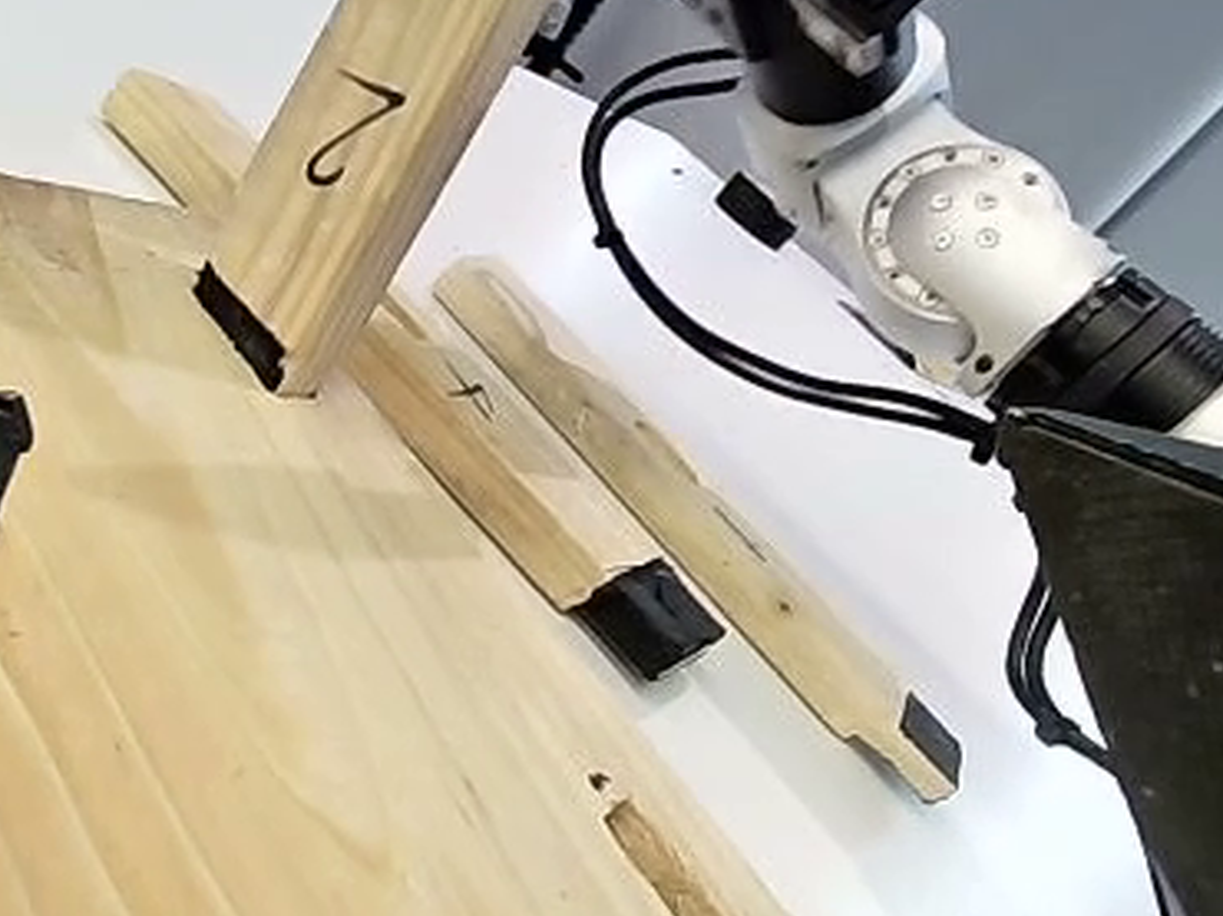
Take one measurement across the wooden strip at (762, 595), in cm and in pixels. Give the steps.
Actual span ≈ 24.1 cm
Opposite edges: (453, 272), (948, 791)
Span in the image = √((948 − 453)² + (791 − 272)²) = 717 px
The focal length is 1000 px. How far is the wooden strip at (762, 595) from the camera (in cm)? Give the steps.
Depth = focal length × actual span ÷ span in the image = 1000 × 24.1 ÷ 717 = 33.6 cm
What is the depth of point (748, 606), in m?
0.32
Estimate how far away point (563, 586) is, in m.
0.26
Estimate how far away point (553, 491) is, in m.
0.28
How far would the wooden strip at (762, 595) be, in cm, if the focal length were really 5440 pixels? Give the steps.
Depth = focal length × actual span ÷ span in the image = 5440 × 24.1 ÷ 717 = 182.9 cm
